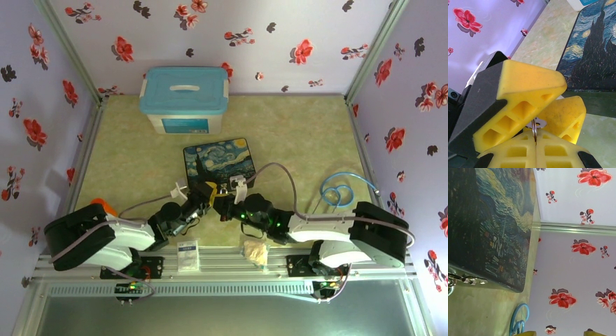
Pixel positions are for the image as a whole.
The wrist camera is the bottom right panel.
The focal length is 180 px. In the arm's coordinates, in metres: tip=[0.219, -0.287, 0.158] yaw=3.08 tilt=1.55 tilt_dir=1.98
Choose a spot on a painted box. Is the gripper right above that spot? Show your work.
Painted box: pixel (474, 221)
Where the gripper would land: (451, 321)
Gap right in the picture ~ 0.059 m
Gap up in the picture ~ -0.016 m (measured in the arm's xy plane; from this camera angle, the point appears above the landing spot)
Picture right, in the arm's axes = (cos(yaw), sin(yaw)) = (cos(3.08), sin(3.08)) = (-0.998, 0.062)
Picture up, in the arm's axes = (-sin(yaw), cos(yaw)) = (-0.062, -0.998)
Move = gap right * picture right + gap up * picture up = 0.059 * (-0.998, 0.062) + (-0.016) * (-0.062, -0.998) = (-0.058, 0.020) m
New position = tip + move = (0.219, -0.287) + (-0.058, 0.020) = (0.161, -0.267) m
Distance to move = sqrt((-0.058)**2 + 0.020**2) = 0.061 m
Lined up (within 0.02 m)? 0.061 >= 0.02, so no
